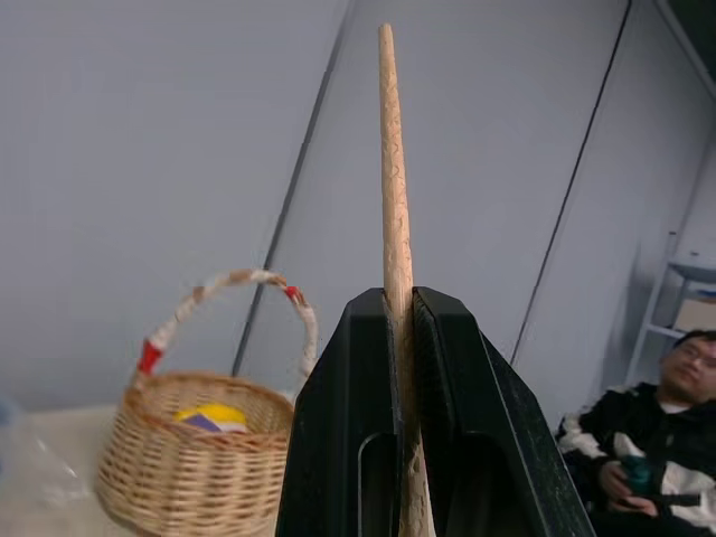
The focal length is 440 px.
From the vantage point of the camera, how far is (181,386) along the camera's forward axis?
54.3 centimetres

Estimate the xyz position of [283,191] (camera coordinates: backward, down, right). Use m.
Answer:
(-0.969, -0.176, -0.160)

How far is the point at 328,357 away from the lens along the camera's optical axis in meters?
0.070

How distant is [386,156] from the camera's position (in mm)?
110

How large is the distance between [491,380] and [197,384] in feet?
1.813

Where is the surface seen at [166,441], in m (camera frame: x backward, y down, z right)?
(-0.393, 0.152, -0.170)

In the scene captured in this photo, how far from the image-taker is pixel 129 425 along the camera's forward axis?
409 millimetres

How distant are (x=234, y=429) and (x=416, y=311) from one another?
0.474m

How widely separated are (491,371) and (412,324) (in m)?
0.024

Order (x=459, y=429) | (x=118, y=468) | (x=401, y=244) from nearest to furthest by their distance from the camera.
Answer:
(x=459, y=429) < (x=401, y=244) < (x=118, y=468)

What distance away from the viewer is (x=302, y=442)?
0.061 metres

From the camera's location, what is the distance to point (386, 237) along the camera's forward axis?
9.8cm

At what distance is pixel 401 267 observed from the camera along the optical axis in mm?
94

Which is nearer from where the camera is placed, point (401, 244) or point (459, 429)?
point (459, 429)

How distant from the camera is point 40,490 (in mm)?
333

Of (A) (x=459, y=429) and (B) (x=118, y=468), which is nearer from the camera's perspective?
(A) (x=459, y=429)

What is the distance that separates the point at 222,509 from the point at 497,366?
1.343ft

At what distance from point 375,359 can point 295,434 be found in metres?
0.016

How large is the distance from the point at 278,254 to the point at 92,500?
0.687 meters

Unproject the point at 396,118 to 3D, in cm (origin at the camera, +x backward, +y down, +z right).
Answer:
(-11.8, -4.1, 1.1)

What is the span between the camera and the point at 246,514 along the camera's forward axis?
1.344 ft

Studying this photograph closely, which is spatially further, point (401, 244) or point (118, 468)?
point (118, 468)

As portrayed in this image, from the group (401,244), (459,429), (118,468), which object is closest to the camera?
(459,429)
